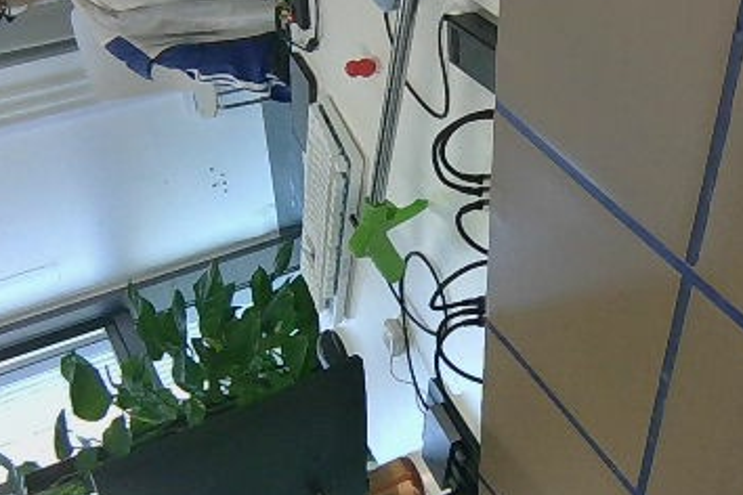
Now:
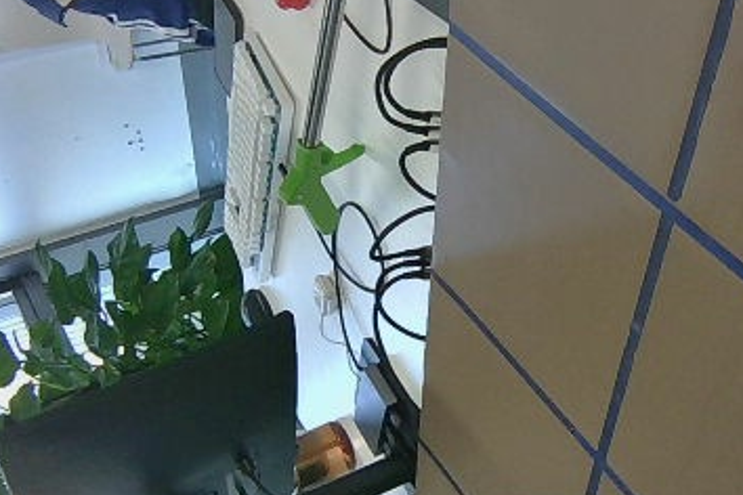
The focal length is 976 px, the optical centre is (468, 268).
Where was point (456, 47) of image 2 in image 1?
[501, 121]
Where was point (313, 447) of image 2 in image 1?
[385, 481]
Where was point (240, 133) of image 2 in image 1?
[314, 186]
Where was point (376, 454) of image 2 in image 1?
[442, 488]
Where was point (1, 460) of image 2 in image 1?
[99, 491]
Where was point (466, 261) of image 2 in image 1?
[517, 313]
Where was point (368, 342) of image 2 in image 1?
[433, 382]
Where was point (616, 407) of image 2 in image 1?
[651, 450]
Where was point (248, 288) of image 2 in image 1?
[324, 328]
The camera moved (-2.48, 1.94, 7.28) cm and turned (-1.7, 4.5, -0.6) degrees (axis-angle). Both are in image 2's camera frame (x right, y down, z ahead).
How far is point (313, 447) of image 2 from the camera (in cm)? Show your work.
In image 1: (385, 481)
Lens distortion: small
Without the rotation = (385, 481) rotated by (1.7, -4.5, 0.6) degrees = (306, 452)
Parallax in x = 306 - 313 = -7 px, too small to triangulate
Estimated depth ~ 146.6 cm
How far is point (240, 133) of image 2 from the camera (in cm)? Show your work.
In image 1: (314, 186)
Lens distortion: small
Without the rotation = (314, 186) rotated by (1.7, -4.5, 0.6) degrees = (235, 153)
Parallax in y = 153 - 133 = 20 px
Pixels from centre = 153 - 268 = -115 px
Depth = (focal length * move down - pixels from centre * move ahead) / parallax = (976 * 1.94 - (-115) * 7.28) / 20 = (1893.44 - (-837.2)) / 20 = 2730.64 / 20 = 136.5 cm
